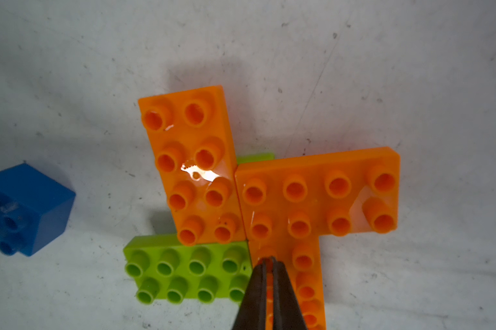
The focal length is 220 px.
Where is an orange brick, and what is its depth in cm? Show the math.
Pixel: (185, 120)
Edges: (179, 92), (208, 243)
Size in pixels = sqrt((208 - 179)^2 + (243 - 92)^2) = 154 px
True size: about 6.2 cm
Distance = focal length * true size / size in pixels = 220 * 6.2 / 154 = 8.9 cm
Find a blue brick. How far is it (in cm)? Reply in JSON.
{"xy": [21, 204], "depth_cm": 10.2}
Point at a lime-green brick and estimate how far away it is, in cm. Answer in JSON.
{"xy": [176, 272], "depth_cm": 10.7}
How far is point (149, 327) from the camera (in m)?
0.15
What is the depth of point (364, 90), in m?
0.09
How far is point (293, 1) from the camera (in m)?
0.09
